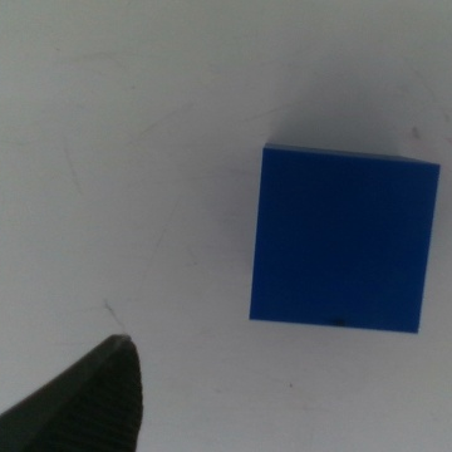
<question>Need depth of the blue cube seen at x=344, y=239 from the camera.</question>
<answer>16.7 centimetres</answer>
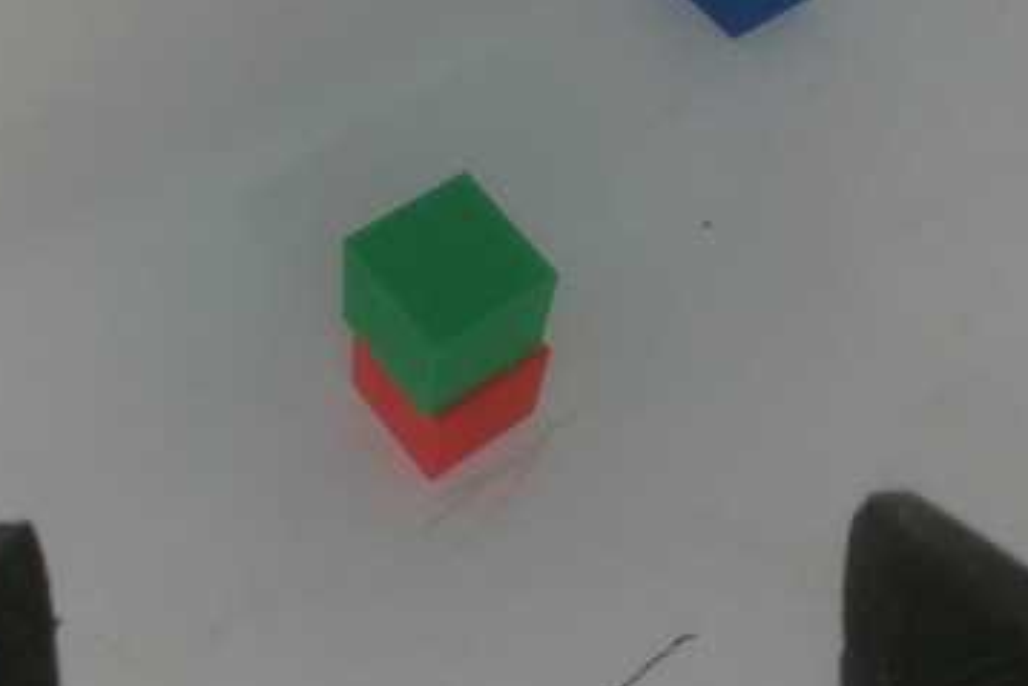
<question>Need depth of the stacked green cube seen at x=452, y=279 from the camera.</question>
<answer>40.6 centimetres</answer>
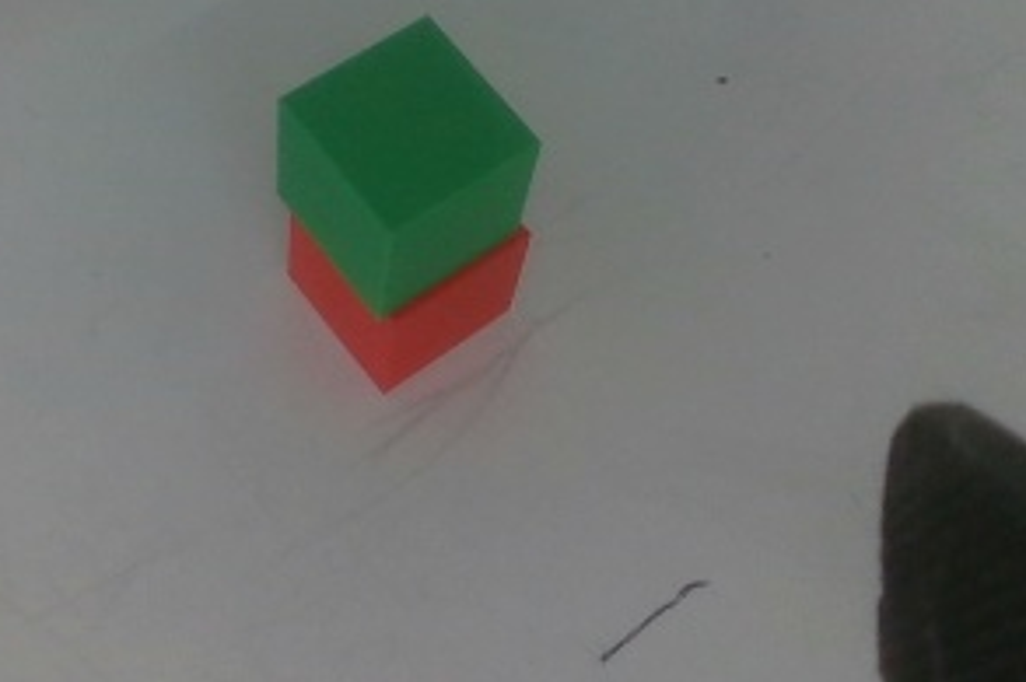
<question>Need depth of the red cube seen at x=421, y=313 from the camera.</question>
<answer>44.6 centimetres</answer>
